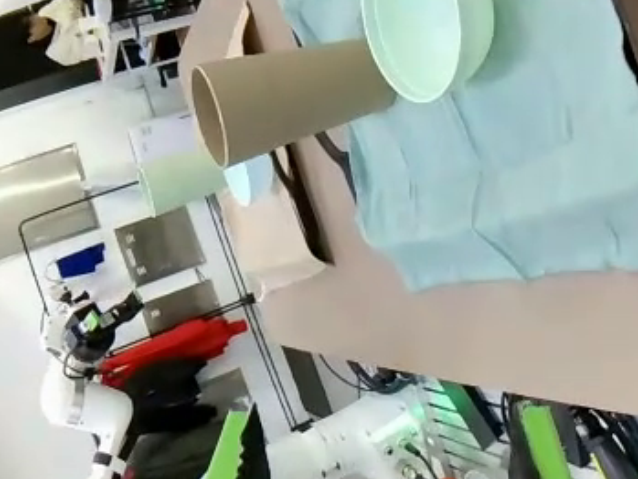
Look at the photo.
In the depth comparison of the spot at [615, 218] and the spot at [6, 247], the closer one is the spot at [615, 218].
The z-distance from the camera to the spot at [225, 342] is 14.1 feet.
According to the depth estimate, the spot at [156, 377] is 13.6 feet from the camera.
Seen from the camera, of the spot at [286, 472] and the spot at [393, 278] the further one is the spot at [286, 472].
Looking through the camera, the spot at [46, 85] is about 14.0 feet away.
